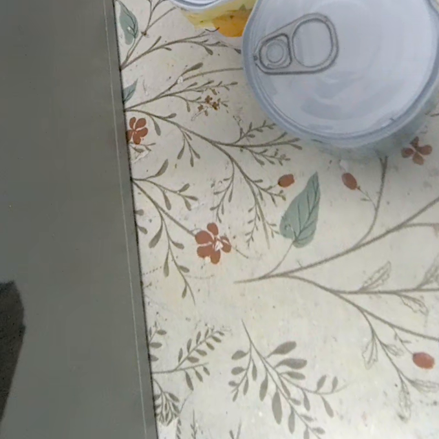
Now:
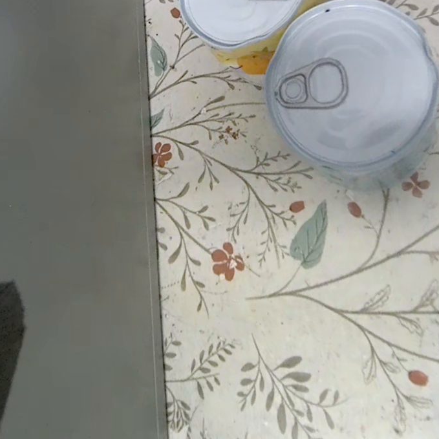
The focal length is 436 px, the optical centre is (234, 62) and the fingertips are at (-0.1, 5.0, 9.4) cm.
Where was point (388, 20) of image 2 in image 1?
out of view
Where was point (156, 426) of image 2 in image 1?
[143, 419]
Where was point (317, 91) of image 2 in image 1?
[302, 53]
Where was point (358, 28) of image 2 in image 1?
out of view
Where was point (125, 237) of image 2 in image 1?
[99, 224]
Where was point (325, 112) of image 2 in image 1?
[313, 76]
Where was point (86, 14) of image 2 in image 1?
out of view
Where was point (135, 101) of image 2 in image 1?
[104, 73]
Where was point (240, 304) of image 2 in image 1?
[228, 289]
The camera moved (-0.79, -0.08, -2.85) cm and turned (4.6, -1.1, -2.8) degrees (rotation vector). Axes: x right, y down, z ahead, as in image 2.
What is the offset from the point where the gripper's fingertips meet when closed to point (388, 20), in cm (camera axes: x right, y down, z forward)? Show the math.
In image 1: out of view, so can't triangulate
Depth ≈ 19.3 cm
Right of the camera ≈ 6.9 cm
Down from the camera ≈ -1.7 cm
From the fingertips = (right, down, depth) - fingertips = (6.9, -1.7, 19.3) - (-0.1, 5.0, 9.4) = (7.0, -6.7, 9.9) cm
Between the fingers? no
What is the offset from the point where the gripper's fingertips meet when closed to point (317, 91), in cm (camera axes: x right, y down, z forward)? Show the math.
In image 1: (302, 53)
Lens distortion: small
With the camera's turn undone = (302, 53) rotated by (-4.6, 1.1, 2.8) degrees = (310, 92)
Shift in x = 310 - 317 = -7 px, too small to triangulate
Depth ≈ 19.6 cm
Right of the camera = (x - centre x) * depth / focal length = (317 - 234) * 19.6 / 436 = 3.7 cm
Down from the camera = (y - centre y) * depth / focal length = (91 - 62) * 19.6 / 436 = 1.3 cm
From the fingertips = (right, down, depth) - fingertips = (3.7, 1.3, 19.6) - (-0.1, 5.0, 9.4) = (3.8, -3.7, 10.2) cm
Between the fingers? no
